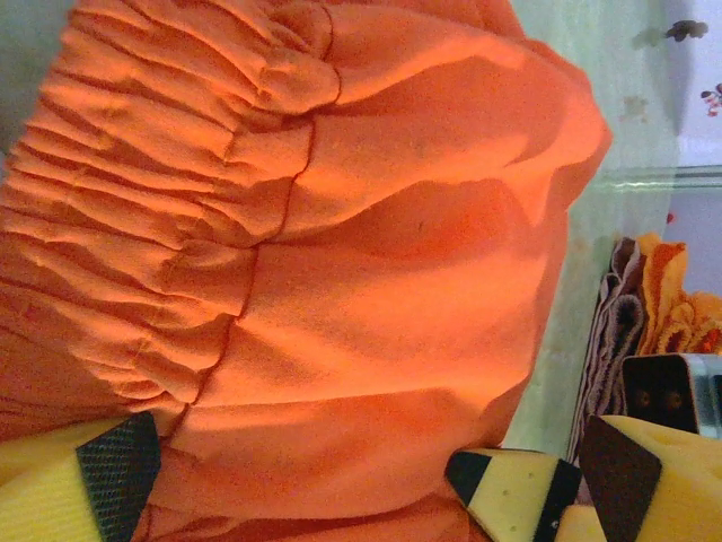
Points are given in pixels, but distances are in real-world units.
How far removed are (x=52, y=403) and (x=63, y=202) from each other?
0.04 metres

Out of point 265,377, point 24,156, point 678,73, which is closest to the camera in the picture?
point 24,156

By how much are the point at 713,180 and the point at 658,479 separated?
2.912 ft

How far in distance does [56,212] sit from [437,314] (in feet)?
0.34

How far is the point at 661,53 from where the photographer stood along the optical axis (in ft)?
1.79

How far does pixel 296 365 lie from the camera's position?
0.11 m

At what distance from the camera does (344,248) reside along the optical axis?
0.372ft

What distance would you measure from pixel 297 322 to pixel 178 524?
56 millimetres

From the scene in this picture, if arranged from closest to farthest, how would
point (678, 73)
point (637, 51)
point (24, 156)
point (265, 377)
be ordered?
point (24, 156), point (265, 377), point (637, 51), point (678, 73)

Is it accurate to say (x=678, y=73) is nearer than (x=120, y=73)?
No

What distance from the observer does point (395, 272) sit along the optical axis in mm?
119

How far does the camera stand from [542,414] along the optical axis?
13.77 inches

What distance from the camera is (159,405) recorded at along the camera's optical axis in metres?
0.09

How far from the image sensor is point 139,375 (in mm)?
88

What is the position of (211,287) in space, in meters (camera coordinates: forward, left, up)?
(0.091, 0.031, -0.003)

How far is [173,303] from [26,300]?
25mm

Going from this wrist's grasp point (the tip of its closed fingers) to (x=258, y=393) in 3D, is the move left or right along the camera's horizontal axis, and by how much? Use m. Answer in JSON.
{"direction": "left", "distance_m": 0.025}

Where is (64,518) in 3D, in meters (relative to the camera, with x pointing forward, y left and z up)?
(0.067, 0.045, -0.038)

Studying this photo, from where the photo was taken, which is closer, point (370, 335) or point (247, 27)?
point (247, 27)

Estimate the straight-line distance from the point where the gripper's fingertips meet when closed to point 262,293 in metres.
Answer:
0.03

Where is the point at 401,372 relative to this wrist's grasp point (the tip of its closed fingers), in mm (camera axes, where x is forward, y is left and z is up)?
(40, -11, -1)

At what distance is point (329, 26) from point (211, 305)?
2.60 inches

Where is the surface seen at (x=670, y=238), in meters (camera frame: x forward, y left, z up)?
(0.765, -0.540, 0.055)

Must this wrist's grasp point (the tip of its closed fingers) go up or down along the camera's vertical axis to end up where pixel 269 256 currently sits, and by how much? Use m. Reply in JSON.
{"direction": "up", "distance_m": 0.033}

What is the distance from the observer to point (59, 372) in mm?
82

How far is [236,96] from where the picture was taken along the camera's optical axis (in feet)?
0.29

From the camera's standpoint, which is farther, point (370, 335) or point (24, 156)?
point (370, 335)
